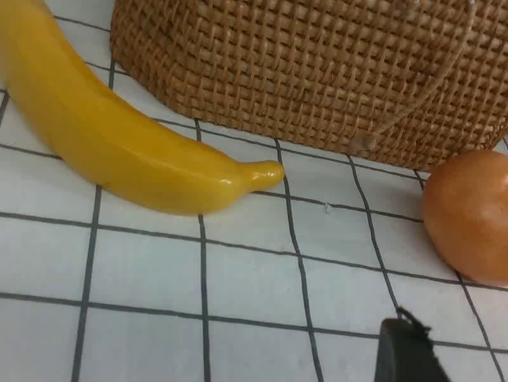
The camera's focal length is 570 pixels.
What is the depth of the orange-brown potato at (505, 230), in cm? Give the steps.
True span ≈ 6.3 cm
Edge pixels: (505, 156), (505, 285)
Span in the image = 285 - 156 = 129 px
Depth = focal length × true span / span in the image = 570 × 6.3 / 129 = 27.8 cm
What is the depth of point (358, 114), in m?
0.318
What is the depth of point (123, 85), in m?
0.312
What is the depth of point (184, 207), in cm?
25.6
